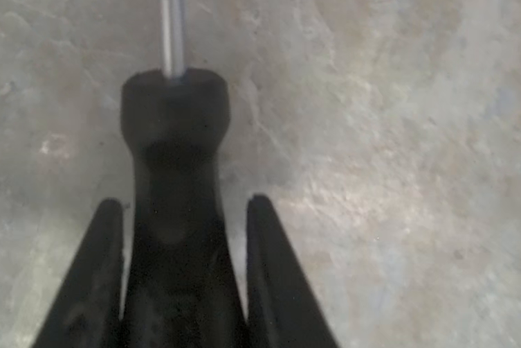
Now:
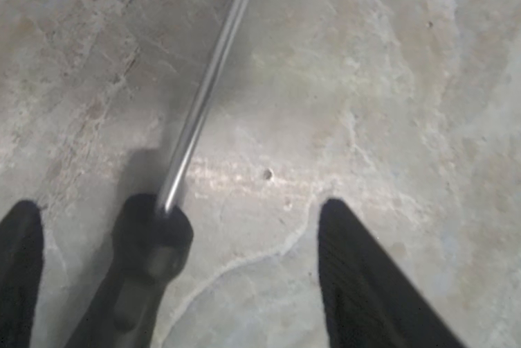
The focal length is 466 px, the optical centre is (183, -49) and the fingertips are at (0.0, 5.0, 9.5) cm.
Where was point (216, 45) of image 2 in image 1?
out of view
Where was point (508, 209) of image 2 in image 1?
[469, 213]
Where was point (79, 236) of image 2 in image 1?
out of view
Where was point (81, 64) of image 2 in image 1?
out of view
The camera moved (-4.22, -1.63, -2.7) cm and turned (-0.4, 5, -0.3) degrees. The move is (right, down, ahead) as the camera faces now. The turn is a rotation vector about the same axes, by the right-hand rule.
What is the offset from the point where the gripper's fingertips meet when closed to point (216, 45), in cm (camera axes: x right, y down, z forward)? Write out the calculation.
Match in image 1: out of view, so can't triangulate
Estimated depth ≈ 12.9 cm
Right of the camera ≈ 0.9 cm
Down from the camera ≈ 2.4 cm
From the fingertips = (right, down, depth) - fingertips = (0.9, 2.4, 12.9) - (0.0, 5.0, 9.5) = (0.9, -2.6, 3.4) cm
Between the fingers? no
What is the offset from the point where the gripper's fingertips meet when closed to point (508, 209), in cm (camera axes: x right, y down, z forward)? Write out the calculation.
Match in image 1: (469, 213)
Lens distortion: small
Without the rotation = (469, 213) rotated by (0.4, -5, 0.3) degrees = (414, 198)
Parallax in x = 414 - 508 = -94 px
Pixels from centre = 414 - 183 = 231 px
Depth = (focal length * move right - pixels from centre * move ahead) / parallax = (466 * (-4.22) - 231 * (-2.7)) / (-94) = (-1966.52 - (-623.7)) / (-94) = -1342.82 / (-94) = 14.3 cm
Right of the camera ≈ 10.0 cm
Down from the camera ≈ 7.4 cm
From the fingertips = (right, down, depth) - fingertips = (10.0, 7.4, 14.3) - (0.0, 5.0, 9.5) = (10.0, 2.4, 4.8) cm
Between the fingers? no
